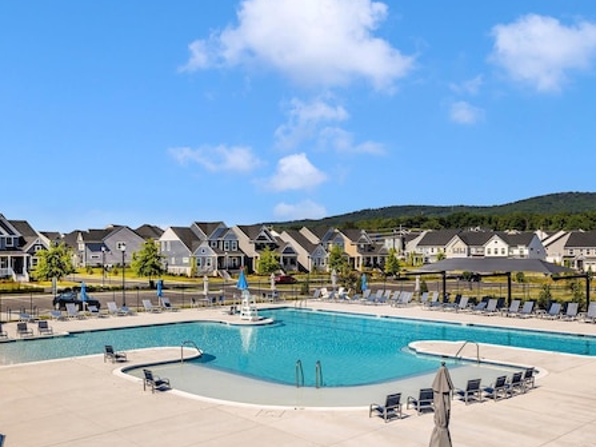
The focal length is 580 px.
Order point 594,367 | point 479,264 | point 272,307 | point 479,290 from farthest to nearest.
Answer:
point 479,290
point 272,307
point 479,264
point 594,367

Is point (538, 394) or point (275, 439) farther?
point (538, 394)

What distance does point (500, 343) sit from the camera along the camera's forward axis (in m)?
25.7

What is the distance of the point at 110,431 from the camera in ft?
41.5

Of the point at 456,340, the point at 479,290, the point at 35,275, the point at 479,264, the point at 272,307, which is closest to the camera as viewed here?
the point at 456,340

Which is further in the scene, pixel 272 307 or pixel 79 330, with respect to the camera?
pixel 272 307

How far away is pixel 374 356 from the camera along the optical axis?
23.7 metres

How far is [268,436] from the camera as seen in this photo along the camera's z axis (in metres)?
12.2

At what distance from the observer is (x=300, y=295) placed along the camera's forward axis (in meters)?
49.1

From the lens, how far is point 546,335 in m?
27.5

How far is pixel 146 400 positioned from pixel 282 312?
22.6m

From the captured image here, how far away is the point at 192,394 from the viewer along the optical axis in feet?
54.2

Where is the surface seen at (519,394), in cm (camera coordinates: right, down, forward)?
(611, 472, 1578)

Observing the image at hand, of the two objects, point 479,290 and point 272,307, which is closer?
point 272,307

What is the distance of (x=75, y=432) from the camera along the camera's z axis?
12.6 meters

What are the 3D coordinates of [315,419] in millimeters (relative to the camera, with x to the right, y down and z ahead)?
(412, 4659, 13593)

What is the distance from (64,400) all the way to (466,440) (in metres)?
10.4

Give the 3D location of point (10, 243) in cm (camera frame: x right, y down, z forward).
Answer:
(-3625, 261, 7401)

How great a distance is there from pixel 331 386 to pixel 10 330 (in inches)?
731

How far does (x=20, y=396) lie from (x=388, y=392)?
1046 centimetres

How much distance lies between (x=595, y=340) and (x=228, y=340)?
1676cm

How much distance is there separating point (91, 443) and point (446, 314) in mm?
25884

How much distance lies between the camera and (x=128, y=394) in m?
16.2
